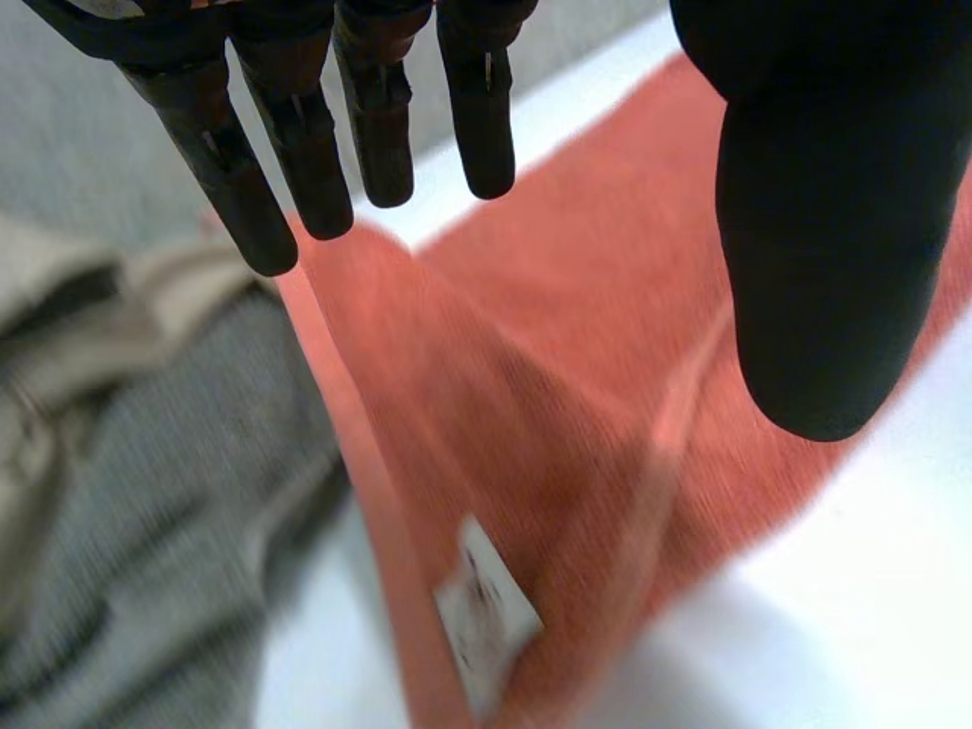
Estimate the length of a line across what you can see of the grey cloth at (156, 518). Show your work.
True size ≈ 6.9 cm
Endpoints: (69, 487), (267, 559)
Apparent size = √((267 − 69)² + (559 − 487)²) = 211 px
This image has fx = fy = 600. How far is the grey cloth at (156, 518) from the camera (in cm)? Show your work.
Distance from the camera = focal length × true size / apparent size = 600 × 6.9 / 211 = 19.6 cm
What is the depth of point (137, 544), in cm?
20.1
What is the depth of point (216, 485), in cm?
21.1
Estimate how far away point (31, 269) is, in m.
0.187
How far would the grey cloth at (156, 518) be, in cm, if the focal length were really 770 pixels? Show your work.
Distance from the camera = focal length × true size / apparent size = 770 × 6.9 / 211 = 25.2 cm
